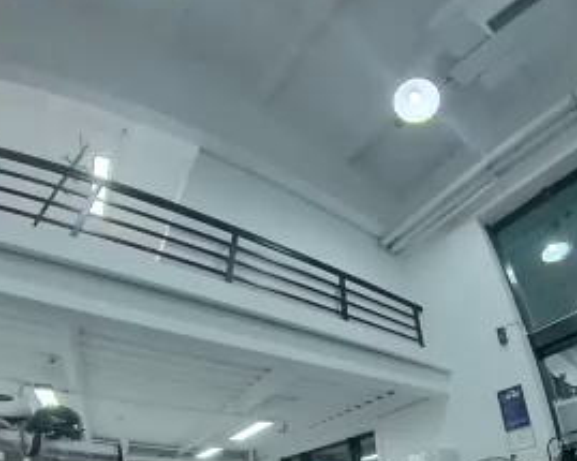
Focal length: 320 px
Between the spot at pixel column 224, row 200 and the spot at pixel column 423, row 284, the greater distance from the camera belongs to the spot at pixel column 423, row 284.
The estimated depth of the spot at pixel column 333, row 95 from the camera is four hundred ninety-eight centimetres.
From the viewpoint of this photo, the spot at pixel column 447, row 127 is five hundred one centimetres away.
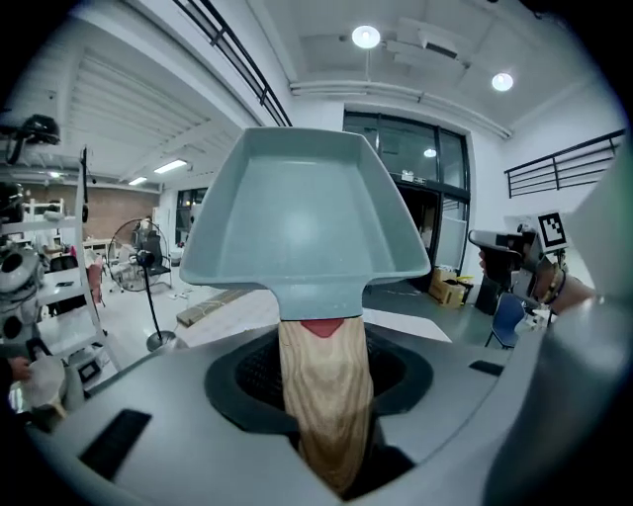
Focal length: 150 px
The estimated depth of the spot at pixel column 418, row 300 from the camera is two hundred ninety-eight centimetres.
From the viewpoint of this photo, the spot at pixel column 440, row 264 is three hundred forty-two centimetres away.
